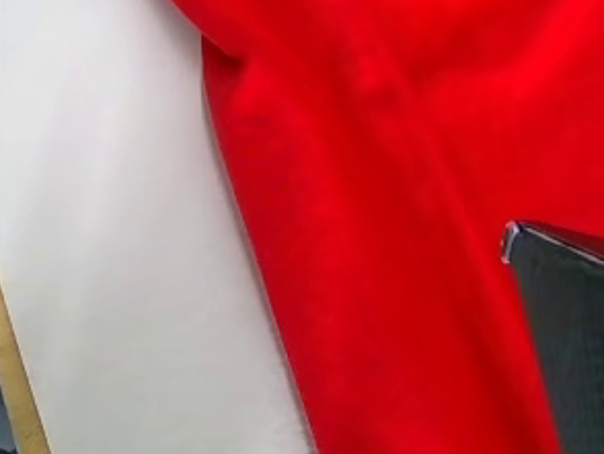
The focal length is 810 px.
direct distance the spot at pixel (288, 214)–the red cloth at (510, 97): 74 millimeters
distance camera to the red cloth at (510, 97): 224 millimeters
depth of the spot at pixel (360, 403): 172 millimeters
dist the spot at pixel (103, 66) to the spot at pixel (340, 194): 88 millimeters
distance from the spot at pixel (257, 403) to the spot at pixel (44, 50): 131 millimeters
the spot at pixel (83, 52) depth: 236 millimeters
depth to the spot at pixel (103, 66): 233 millimeters
